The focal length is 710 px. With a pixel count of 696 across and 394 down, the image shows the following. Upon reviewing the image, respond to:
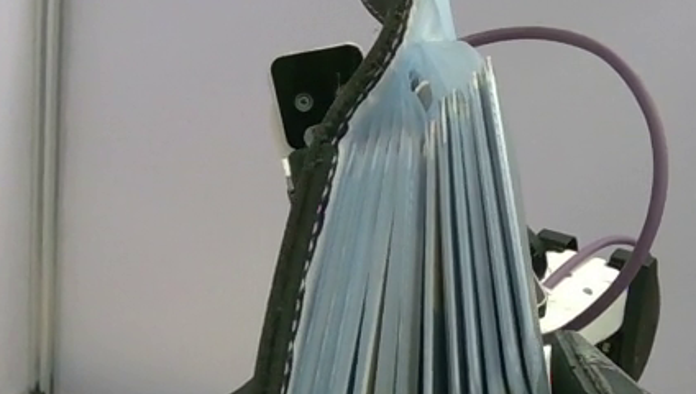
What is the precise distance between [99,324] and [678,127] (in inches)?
33.99

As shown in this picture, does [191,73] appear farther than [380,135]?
Yes

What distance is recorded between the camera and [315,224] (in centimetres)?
9.7

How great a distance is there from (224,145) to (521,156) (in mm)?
399

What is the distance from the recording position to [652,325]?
523 millimetres

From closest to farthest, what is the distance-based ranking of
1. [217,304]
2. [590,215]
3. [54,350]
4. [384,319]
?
[384,319], [590,215], [217,304], [54,350]

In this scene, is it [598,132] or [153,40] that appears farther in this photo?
[153,40]

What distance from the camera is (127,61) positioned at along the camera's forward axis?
101.6 centimetres

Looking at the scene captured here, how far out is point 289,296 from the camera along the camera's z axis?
9.4cm

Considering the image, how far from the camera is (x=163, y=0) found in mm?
983

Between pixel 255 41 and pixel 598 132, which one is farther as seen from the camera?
pixel 255 41

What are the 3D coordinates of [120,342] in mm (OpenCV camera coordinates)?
(-337, 220, 1100)

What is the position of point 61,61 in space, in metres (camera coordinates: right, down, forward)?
(-0.389, -0.183, 1.047)

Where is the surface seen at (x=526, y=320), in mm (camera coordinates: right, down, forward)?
(24, 17, 93)

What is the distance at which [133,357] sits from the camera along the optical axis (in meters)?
1.096

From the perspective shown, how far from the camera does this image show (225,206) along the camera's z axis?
1.005 meters

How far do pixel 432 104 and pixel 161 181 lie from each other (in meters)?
0.963

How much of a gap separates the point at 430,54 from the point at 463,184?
2.4 cm

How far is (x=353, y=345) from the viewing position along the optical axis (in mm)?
91

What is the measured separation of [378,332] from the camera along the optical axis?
91 millimetres

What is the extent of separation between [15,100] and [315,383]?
102.9 cm

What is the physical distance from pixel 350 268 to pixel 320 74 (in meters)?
0.227

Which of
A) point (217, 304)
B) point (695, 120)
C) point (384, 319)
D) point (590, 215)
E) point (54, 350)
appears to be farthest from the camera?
point (54, 350)
